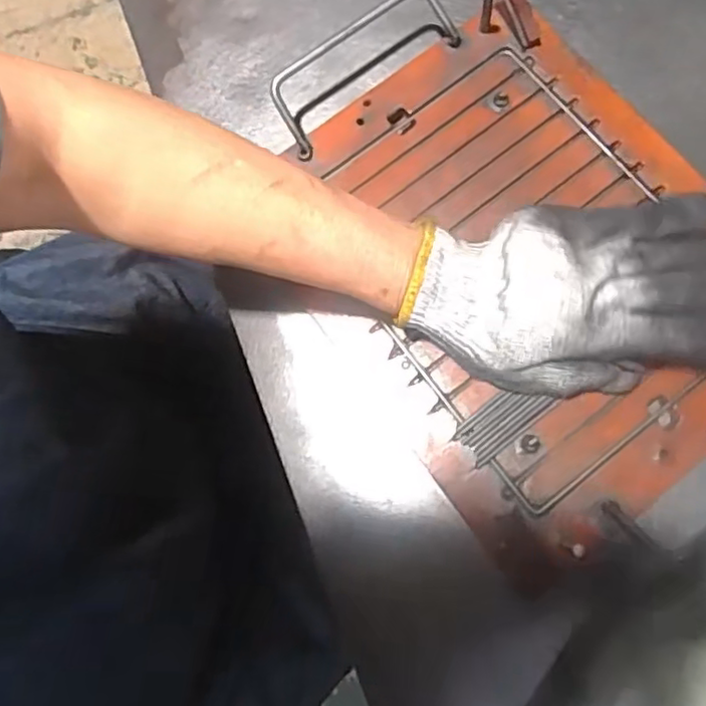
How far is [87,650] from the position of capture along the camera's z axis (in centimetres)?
25.8

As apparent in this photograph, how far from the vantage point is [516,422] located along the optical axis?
1.216ft

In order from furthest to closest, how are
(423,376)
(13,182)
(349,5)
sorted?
1. (349,5)
2. (423,376)
3. (13,182)

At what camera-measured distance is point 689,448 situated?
1.178 ft

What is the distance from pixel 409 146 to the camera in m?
0.416

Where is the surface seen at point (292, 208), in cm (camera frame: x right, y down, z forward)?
(-2.9, -7.2, 31.8)

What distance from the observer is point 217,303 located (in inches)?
24.94

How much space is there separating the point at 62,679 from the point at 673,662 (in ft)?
0.719

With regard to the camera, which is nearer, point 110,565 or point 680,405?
point 110,565

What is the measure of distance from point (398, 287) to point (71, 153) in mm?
165

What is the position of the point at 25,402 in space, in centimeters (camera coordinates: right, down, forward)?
(-12.9, 1.8, 27.2)

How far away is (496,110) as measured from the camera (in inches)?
16.20

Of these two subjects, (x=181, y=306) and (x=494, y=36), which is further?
(x=181, y=306)

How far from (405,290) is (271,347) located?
110 mm

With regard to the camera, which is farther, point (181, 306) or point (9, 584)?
point (181, 306)

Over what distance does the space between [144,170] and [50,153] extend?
0.036 metres

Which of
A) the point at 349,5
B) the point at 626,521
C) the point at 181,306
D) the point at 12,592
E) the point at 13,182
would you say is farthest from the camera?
the point at 181,306

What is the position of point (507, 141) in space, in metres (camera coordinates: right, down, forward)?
(0.101, -0.139, 0.408)

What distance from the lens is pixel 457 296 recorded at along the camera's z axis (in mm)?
346

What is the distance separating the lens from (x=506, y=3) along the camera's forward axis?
16.06 inches

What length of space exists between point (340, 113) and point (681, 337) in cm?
25.5

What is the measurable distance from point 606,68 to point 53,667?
44.6cm

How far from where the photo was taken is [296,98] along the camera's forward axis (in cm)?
44.3
